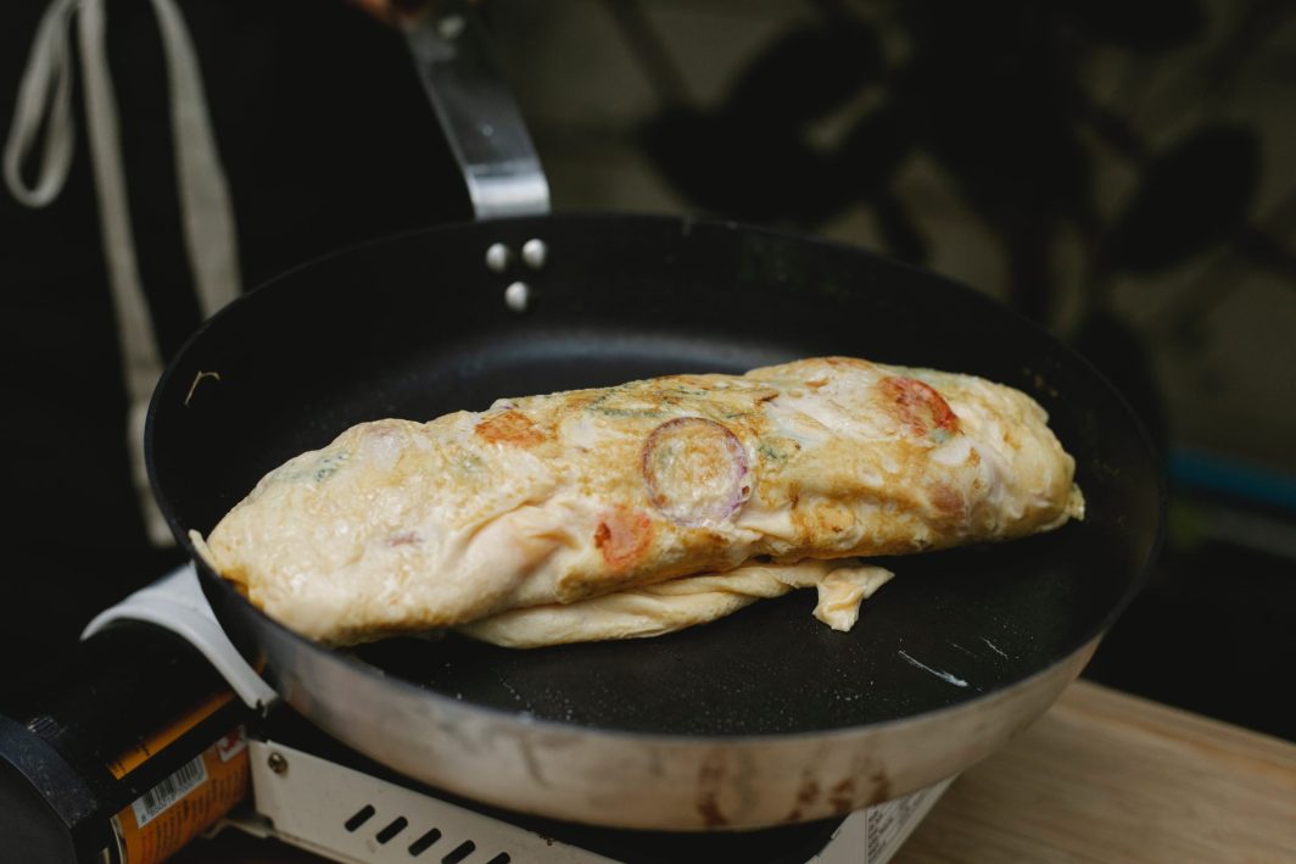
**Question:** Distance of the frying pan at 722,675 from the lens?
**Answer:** Approx. 18.2 in.

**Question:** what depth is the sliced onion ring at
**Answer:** Approx. 18.8 in.

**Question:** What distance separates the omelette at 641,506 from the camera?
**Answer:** Approx. 18.4 in.

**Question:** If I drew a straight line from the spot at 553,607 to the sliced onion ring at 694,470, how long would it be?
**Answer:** Approx. 2.2 in.

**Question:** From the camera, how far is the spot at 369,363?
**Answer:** Approx. 22.1 in.

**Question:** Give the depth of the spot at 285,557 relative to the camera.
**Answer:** Approx. 17.3 in.

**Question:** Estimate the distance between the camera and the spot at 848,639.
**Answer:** Approx. 18.8 in.

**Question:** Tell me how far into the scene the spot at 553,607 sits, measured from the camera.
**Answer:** Approx. 18.3 in.

